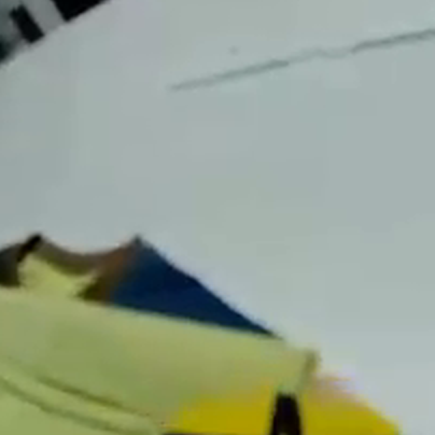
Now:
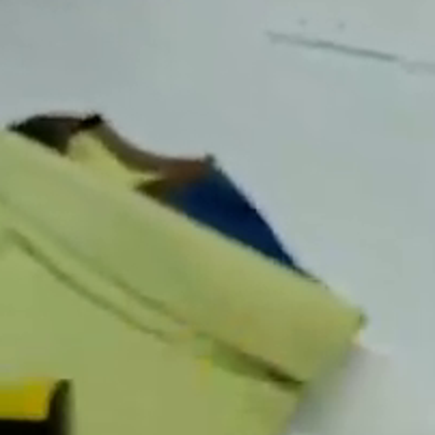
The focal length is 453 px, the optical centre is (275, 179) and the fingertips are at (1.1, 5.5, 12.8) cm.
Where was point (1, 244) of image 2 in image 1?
out of view
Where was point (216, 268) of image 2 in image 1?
[164, 351]
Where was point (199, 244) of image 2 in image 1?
[144, 333]
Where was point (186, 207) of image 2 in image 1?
[126, 300]
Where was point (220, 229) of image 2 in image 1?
[160, 310]
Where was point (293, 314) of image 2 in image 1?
[241, 373]
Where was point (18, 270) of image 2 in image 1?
[6, 411]
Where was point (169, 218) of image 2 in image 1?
[113, 317]
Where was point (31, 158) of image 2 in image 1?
out of view
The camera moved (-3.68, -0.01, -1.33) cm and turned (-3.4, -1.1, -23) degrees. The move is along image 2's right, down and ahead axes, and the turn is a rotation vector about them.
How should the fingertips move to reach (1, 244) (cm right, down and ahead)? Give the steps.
Same point in image 1: out of view, so can't triangulate
Depth ≈ 22.3 cm
Right of the camera ≈ -15.7 cm
Down from the camera ≈ 3.7 cm
From the fingertips = (right, down, depth) - fingertips = (-15.7, 3.7, 22.3) - (1.1, 5.5, 12.8) = (-16.8, -1.8, 9.5) cm
Would closing now pinch that exact spot? no
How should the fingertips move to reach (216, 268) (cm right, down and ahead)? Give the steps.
Same point in image 1: (164, 351)
Lens distortion: too large to triangulate
Depth ≈ 18.0 cm
Right of the camera = (x - centre x) * depth / focal length = (216 - 275) * 18.0 / 453 = -2.3 cm
Down from the camera = (y - centre y) * depth / focal length = (268 - 179) * 18.0 / 453 = 3.5 cm
From the fingertips = (right, down, depth) - fingertips = (-2.3, 3.5, 18.0) - (1.1, 5.5, 12.8) = (-3.4, -2.0, 5.2) cm
Would closing now pinch that exact spot? no
